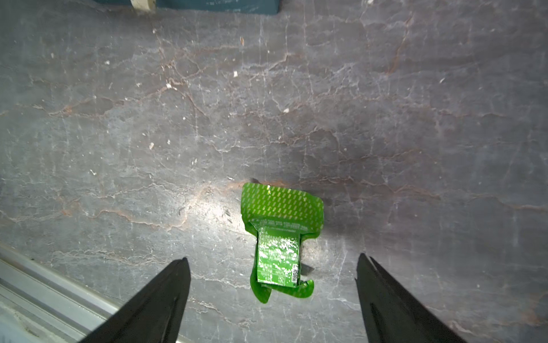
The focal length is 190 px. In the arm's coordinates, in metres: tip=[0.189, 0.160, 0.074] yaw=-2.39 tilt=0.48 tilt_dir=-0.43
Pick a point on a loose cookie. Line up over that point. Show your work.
Loose cookie: pixel (278, 237)
Spot straight below the gripper: (283, 239)
Offset right in the image ≈ -0.004 m
Offset up in the image ≈ 0.001 m
Image right, in the arm's axes = (cos(yaw), sin(yaw)) = (cos(-2.39), sin(-2.39)) = (-0.731, -0.683)
Image up, in the arm's axes = (-sin(yaw), cos(yaw)) = (0.683, -0.731)
Move = offset right × image right + offset up × image up = -0.004 × (-0.731, -0.683) + 0.001 × (0.683, -0.731) = (0.004, 0.002) m
New position = tip + move = (0.189, 0.160) + (0.004, 0.002) = (0.193, 0.162) m
Distance to move = √(0.004² + 0.002²) = 0.004 m
Lined up to begin with (within 0.02 m)? 0.004 < 0.02, so yes
